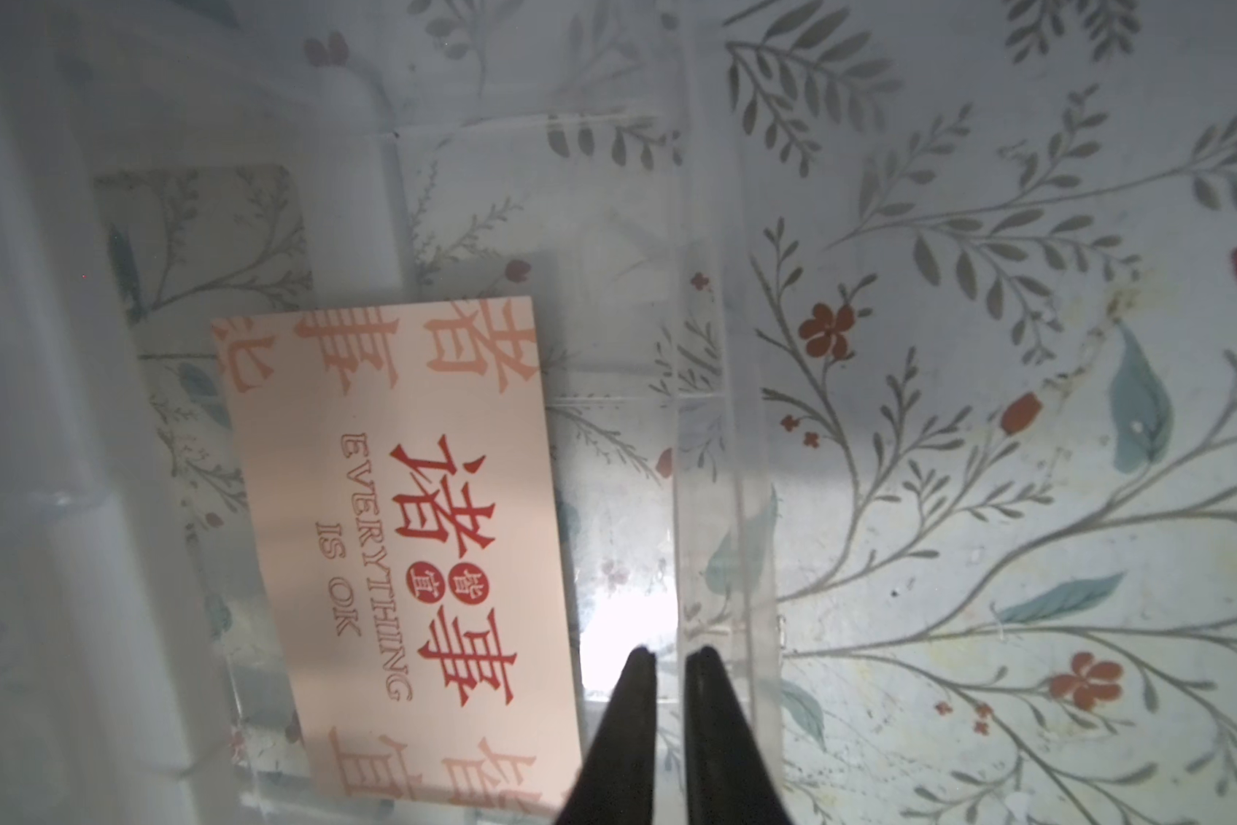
Q1. What distance is the pale peach postcard located at (x=386, y=405) from the camera at? A rough figure will do. Reply in plain English.
A1. It's roughly 14 cm from the lens.

